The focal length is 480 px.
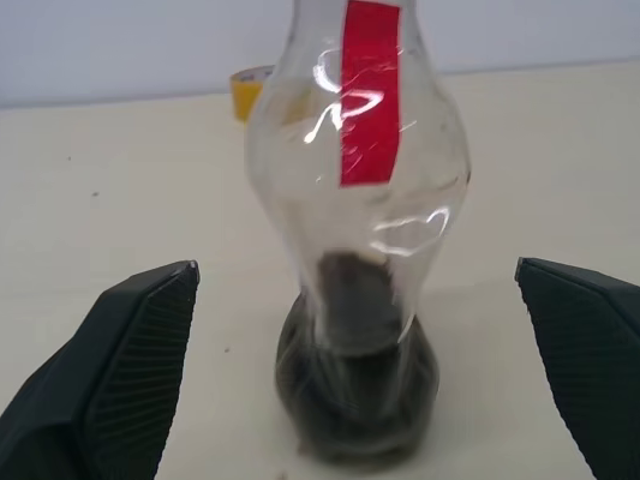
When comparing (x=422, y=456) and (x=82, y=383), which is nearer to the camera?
(x=82, y=383)

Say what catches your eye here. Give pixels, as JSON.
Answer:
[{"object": "little dark drink", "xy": [353, 396]}]

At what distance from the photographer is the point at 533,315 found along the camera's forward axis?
3.85 inches

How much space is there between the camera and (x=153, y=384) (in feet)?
0.245

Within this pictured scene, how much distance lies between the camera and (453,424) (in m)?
0.175

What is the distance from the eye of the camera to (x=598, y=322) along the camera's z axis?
7.4 cm

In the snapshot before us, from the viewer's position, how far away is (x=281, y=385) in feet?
0.544

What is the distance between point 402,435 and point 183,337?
0.100 metres

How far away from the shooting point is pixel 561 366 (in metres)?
0.086

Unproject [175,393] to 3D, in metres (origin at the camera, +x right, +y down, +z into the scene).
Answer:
(-0.026, 0.028, 0.087)

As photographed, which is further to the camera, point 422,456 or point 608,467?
point 422,456

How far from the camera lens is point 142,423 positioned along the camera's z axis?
0.071 m

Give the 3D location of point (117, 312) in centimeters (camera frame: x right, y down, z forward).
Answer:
(-3.1, 1.1, 7.2)

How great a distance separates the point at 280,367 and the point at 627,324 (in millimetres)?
118

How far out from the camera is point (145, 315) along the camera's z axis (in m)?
0.073

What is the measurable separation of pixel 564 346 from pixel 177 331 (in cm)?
7.0
